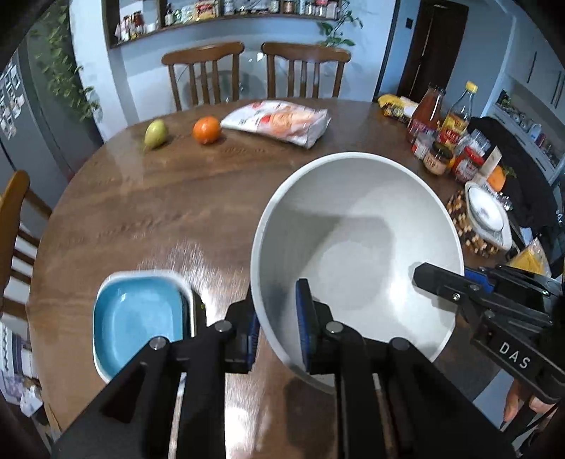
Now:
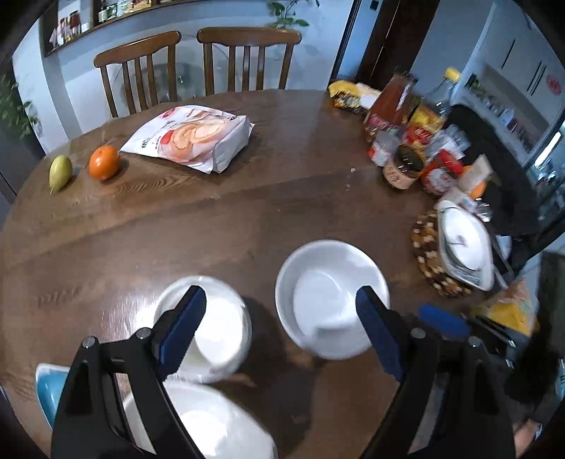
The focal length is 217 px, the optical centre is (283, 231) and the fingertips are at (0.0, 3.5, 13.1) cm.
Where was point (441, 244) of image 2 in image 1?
[469, 211]
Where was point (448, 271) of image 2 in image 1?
[475, 229]
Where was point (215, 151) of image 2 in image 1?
[309, 130]
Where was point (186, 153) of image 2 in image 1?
[285, 130]
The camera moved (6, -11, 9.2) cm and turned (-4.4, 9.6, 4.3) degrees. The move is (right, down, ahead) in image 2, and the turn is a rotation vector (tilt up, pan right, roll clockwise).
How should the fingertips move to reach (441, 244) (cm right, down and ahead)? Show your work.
Match in image 1: (469, 211)
Lens distortion: too large to triangulate
Depth by eye ≈ 25.2 cm
Right of the camera ≈ 22.8 cm
Down from the camera ≈ 1.9 cm
Offset = (right, down, depth) - fingertips = (22.8, 1.9, 25.2) - (0.0, 3.5, 13.1) = (22.8, -1.6, 12.1) cm
Between the fingers? no
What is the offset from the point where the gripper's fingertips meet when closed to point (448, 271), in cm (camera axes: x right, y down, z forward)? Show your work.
Match in image 1: (475, 229)
Lens distortion: too large to triangulate
Depth by eye ≈ 24.0 cm
Right of the camera ≈ 23.4 cm
Down from the camera ≈ 5.7 cm
Offset = (right, down, depth) - fingertips = (23.4, 5.7, 24.0) - (0.0, 3.5, 13.1) = (23.4, 2.2, 10.9) cm
Between the fingers? no
